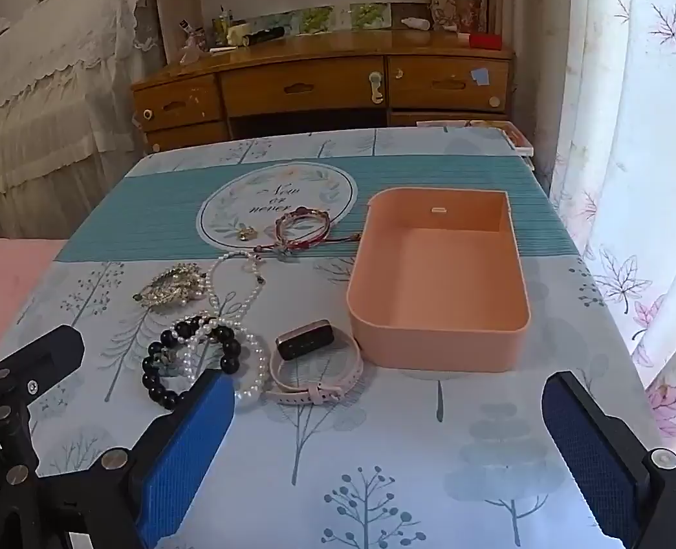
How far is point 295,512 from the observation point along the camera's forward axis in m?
0.20

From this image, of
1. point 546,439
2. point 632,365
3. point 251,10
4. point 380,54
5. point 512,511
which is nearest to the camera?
point 512,511

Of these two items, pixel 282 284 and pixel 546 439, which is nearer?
pixel 546 439

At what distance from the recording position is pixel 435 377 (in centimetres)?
26.4

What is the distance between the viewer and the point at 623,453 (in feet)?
0.20

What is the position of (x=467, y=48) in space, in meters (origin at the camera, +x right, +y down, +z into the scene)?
(0.320, -0.592, 0.870)

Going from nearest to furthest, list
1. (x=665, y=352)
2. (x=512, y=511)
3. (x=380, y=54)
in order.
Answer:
1. (x=512, y=511)
2. (x=665, y=352)
3. (x=380, y=54)

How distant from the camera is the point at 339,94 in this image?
3.290ft

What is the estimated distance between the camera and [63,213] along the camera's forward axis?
51.58 inches

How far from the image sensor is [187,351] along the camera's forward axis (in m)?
0.31

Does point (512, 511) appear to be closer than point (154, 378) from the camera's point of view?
Yes

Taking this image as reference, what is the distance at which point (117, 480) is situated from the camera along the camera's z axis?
6.5 centimetres

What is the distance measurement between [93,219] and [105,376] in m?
0.33

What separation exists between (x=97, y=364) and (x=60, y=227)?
1.44m

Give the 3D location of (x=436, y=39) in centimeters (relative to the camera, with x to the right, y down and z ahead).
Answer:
(26.9, -68.6, 98.4)

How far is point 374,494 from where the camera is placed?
20.8 cm

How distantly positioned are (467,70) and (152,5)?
114.2cm

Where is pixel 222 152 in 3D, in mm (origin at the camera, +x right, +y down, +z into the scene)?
(-198, -202, 624)

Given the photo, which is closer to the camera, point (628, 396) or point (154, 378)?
point (628, 396)

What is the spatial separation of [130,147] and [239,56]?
50.4 cm

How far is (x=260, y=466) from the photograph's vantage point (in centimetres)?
23.0

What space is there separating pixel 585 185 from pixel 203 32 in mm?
1433

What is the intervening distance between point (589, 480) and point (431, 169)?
1.529 feet
